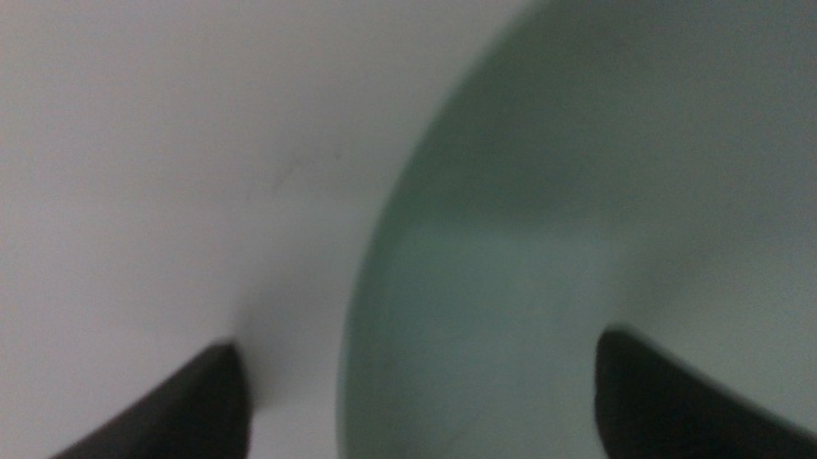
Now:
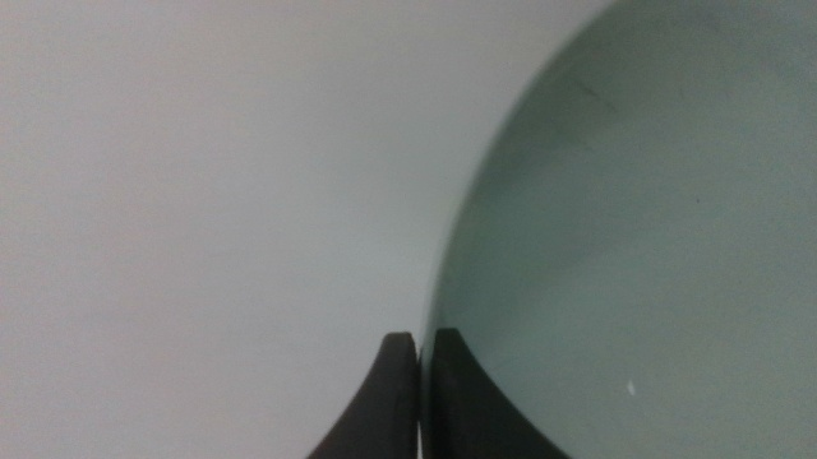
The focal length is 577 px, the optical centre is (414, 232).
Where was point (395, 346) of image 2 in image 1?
on the gripper
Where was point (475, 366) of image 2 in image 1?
on the gripper
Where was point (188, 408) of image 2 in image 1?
out of view
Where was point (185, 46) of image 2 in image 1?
out of view
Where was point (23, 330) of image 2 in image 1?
out of view
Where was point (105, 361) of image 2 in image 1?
out of view
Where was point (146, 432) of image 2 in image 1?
out of view
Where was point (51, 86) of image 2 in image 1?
out of view
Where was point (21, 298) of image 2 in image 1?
out of view
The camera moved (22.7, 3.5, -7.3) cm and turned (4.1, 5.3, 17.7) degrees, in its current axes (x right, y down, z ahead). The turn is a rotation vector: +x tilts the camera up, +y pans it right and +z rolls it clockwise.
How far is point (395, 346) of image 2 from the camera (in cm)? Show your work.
In image 1: it moves with the camera, so can't triangulate
Depth ≈ 11.0 cm
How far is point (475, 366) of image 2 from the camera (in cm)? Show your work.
In image 1: it moves with the camera, so can't triangulate
Depth ≈ 10.0 cm
